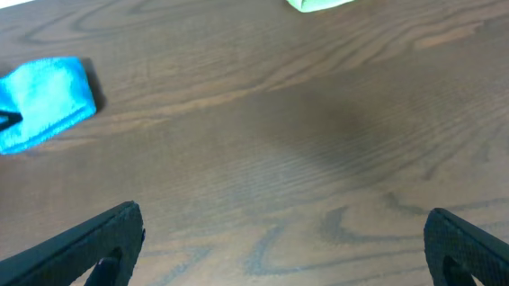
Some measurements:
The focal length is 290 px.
**Question:** how much do we shift the wrist sideways to center the fingers on the lime-green cloth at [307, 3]
**Answer:** 39 mm to the right

**Question:** What is the forward (approach-axis) distance from the jaw tips to the lime-green cloth?
**Answer:** 441 mm

**Question:** From the gripper's perspective, how far above or below its aim is the lime-green cloth?
**Answer:** 52 mm up

